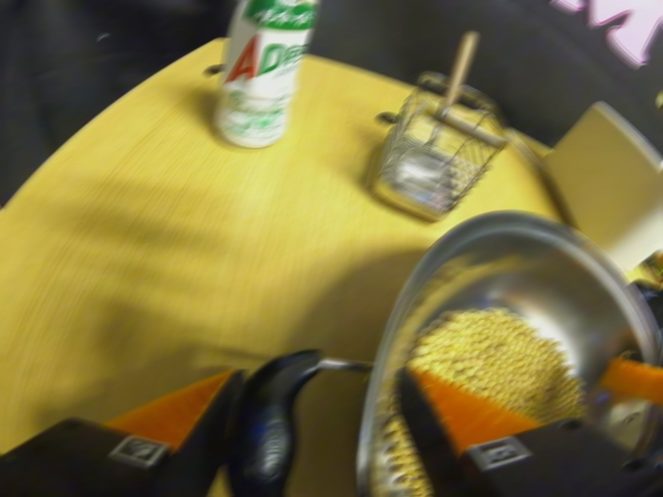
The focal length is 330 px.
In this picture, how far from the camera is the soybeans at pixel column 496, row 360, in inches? 7.8 inches
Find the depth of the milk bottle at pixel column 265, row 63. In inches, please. 7.5 inches
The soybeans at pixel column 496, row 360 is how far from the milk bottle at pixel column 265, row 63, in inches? 11.3 inches
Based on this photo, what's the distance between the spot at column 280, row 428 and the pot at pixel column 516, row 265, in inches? 8.2 inches
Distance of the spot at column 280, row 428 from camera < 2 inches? no
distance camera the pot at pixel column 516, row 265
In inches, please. 8.7 inches
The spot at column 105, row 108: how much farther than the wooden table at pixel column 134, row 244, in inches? 11.8 inches
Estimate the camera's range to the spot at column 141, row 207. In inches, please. 7.7 inches
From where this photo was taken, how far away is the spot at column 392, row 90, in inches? 17.2 inches
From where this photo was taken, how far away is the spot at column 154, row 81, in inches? 11.1 inches
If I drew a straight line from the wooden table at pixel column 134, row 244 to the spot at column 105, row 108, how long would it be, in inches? 21.5 inches
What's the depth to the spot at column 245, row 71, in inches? 7.6 inches
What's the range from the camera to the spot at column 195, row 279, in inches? 7.2 inches
